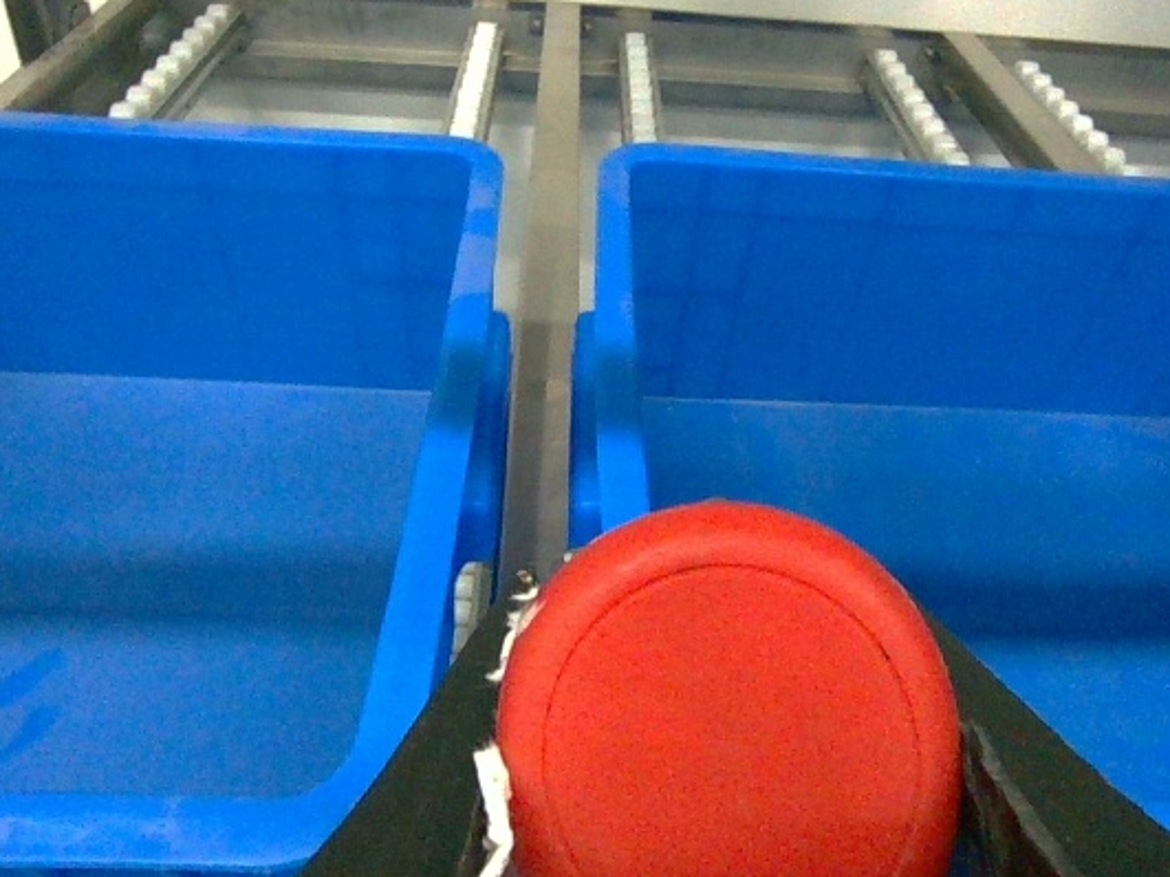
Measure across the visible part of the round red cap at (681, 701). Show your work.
Physical size ≈ 3.6 cm
Opposite edges: (501, 701), (952, 701)
Size in pixels = 952 - 501 = 451 px
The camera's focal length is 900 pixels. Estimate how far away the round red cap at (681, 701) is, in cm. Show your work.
Distance from the camera = focal length · physical size / size in pixels = 900 · 3.6 / 451 = 7.2 cm
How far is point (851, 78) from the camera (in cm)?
102.9
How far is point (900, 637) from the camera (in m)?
0.07
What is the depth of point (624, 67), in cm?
94.5
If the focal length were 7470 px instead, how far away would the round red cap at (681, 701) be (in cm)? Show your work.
Distance from the camera = focal length · physical size / size in pixels = 7470 · 3.6 / 451 = 59.6 cm
